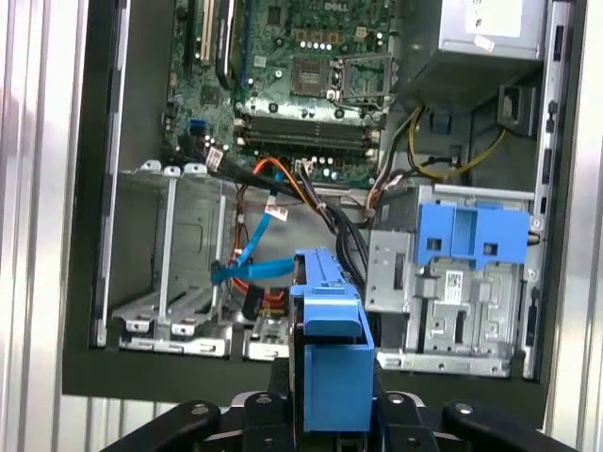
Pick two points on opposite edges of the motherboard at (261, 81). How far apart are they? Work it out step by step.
Actual size ≈ 24.6 cm
Endpoints: (170, 71), (389, 95)
Size in pixels = sqrt((389 - 170)^2 + (95 - 71)^2) = 220 px
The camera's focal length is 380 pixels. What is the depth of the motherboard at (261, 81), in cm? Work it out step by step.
Distance = focal length * actual size / size in pixels = 380 * 24.6 / 220 = 42.5 cm
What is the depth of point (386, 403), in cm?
11.1
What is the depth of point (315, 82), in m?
0.42
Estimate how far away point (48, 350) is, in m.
0.44
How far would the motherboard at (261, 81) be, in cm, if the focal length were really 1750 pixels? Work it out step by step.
Distance = focal length * actual size / size in pixels = 1750 * 24.6 / 220 = 195.7 cm
